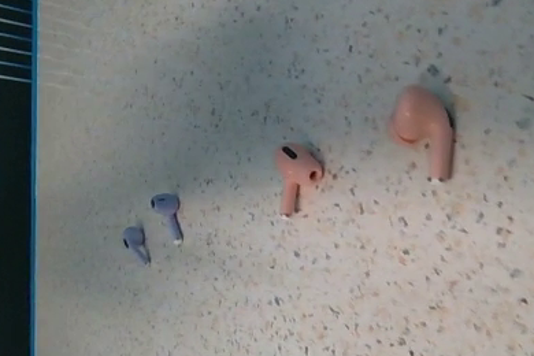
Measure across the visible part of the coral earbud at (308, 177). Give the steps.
True span ~ 1.7 cm
Opposite edges: (284, 180), (322, 176)
Span in the image = sqrt((322 - 284)**2 + (180 - 176)**2) = 38 px
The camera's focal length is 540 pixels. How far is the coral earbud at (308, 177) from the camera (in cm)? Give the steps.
Distance = focal length * true span / span in the image = 540 * 1.7 / 38 = 24.2 cm
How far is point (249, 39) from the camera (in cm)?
26.9
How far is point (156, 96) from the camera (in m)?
0.362
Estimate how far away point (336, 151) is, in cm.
21.7
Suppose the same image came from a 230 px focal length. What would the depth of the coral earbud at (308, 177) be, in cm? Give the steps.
Distance = focal length * true span / span in the image = 230 * 1.7 / 38 = 10.3 cm
